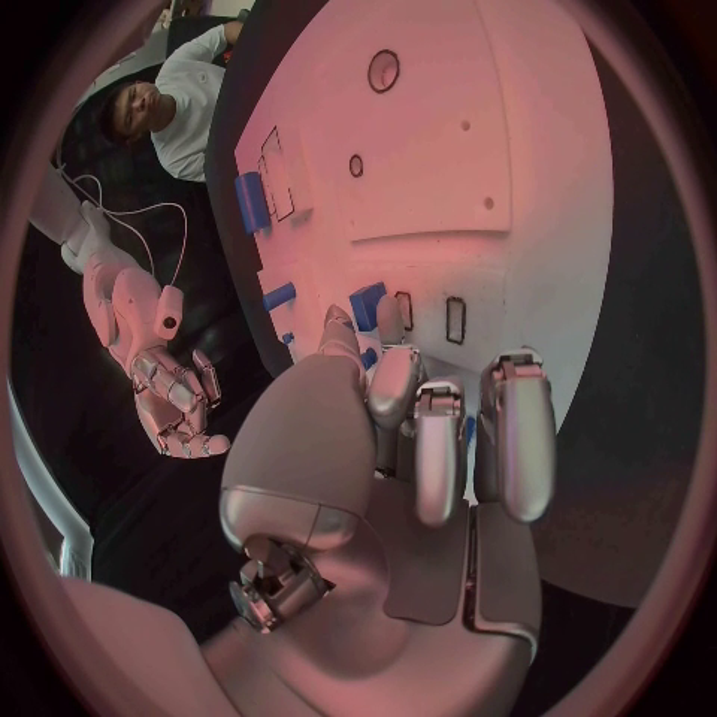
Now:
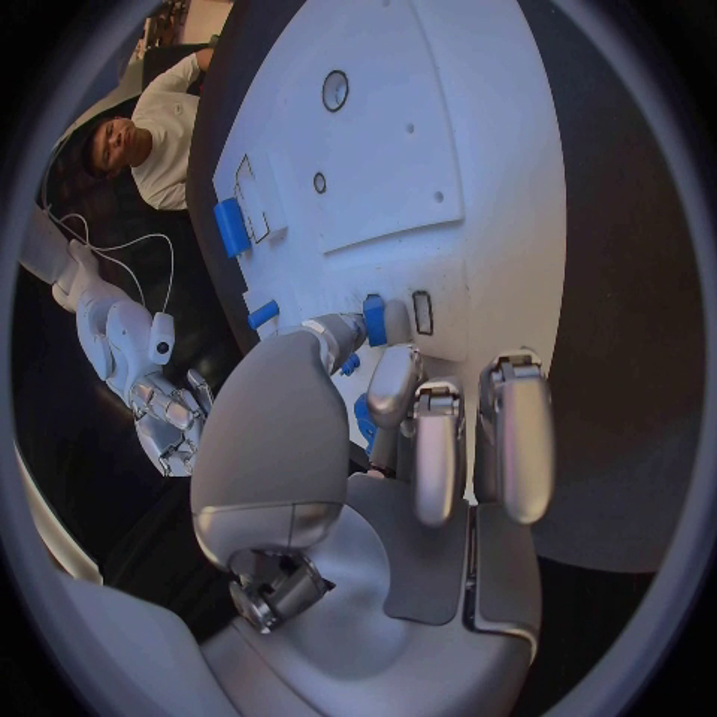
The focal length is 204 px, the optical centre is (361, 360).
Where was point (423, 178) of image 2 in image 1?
[473, 180]
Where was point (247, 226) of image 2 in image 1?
[269, 202]
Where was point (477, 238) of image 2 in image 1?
[520, 253]
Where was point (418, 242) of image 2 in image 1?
[458, 246]
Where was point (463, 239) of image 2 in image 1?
[506, 252]
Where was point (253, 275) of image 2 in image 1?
[270, 254]
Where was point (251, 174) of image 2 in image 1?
[279, 147]
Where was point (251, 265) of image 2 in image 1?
[270, 243]
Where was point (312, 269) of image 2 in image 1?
[337, 256]
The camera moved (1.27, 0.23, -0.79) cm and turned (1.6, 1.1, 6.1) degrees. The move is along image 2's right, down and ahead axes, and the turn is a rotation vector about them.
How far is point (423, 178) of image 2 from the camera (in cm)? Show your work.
Same point in image 1: (473, 180)
Lens distortion: too large to triangulate
Depth by eye: about 8.3 cm
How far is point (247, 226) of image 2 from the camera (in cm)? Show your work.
Same point in image 1: (269, 202)
Lens distortion: too large to triangulate
Depth by eye: about 19.9 cm
